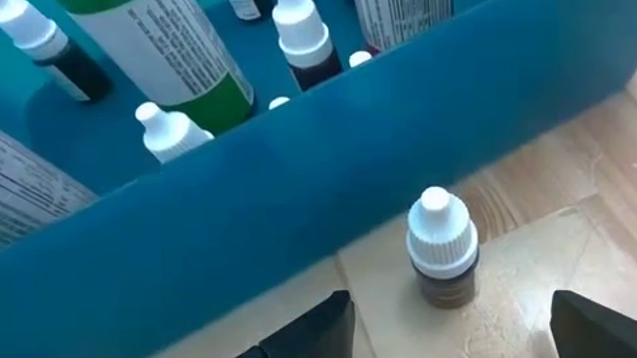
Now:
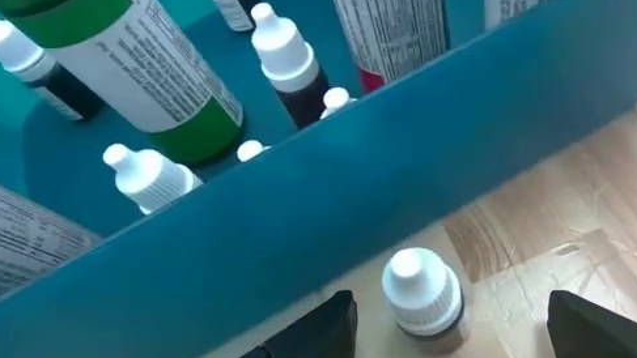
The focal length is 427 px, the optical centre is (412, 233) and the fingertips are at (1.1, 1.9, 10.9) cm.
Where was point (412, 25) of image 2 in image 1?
[424, 3]
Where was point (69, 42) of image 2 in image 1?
[102, 8]
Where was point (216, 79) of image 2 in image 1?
[230, 58]
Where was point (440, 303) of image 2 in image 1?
[461, 243]
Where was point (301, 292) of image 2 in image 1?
[315, 256]
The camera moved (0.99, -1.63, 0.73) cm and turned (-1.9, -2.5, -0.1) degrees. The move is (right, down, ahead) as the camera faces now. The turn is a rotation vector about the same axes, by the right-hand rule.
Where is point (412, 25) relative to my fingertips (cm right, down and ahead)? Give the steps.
In image 1: (424, 3)
Lens distortion: small
Corrected for the turn = (424, 3) rotated by (1.9, 2.5, 0.1) degrees = (444, -16)
Shift in y = -16 - 25 = -41 px
Pixels from centre = -16 - 233 = -249 px
Depth = (focal length * move down - pixels from centre * move ahead) / shift = (427 * (-1.63) - (-249) * 0.73) / (-41) = (-696.01 - (-181.77)) / (-41) = -514.24 / (-41) = 12.5 cm
Right of the camera = (x - centre x) * depth / focal length = (412 - 412) * 12.5 / 427 = 0.0 cm
Down from the camera = (y - centre y) * depth / focal length = (25 - 233) * 12.5 / 427 = -6.1 cm
Offset = (right, down, depth) - fingertips = (0.0, -6.1, 12.5) - (1.1, 1.9, 10.9) = (-1.1, -8.0, 1.6) cm
Is that point where the fingertips would close? no
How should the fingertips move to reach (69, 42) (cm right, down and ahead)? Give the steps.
In image 1: (102, 8)
Lens distortion: small
Corrected for the turn = (102, 8) rotated by (1.9, 2.5, 0.1) degrees = (125, -4)
Shift in x = 125 - 69 = 56 px
Pixels from centre = 125 - 412 = -287 px
Depth = (focal length * move right - pixels from centre * move ahead) / shift = (427 * 0.99 - (-287) * 0.73) / 56 = (422.73 - (-209.51)) / 56 = 632.24 / 56 = 11.3 cm
Right of the camera = (x - centre x) * depth / focal length = (69 - 412) * 11.3 / 427 = -9.1 cm
Down from the camera = (y - centre y) * depth / focal length = (42 - 233) * 11.3 / 427 = -5.1 cm
Offset = (right, down, depth) - fingertips = (-9.1, -5.1, 11.3) - (1.1, 1.9, 10.9) = (-10.2, -7.0, 0.4) cm
Is that point where the fingertips would close? no
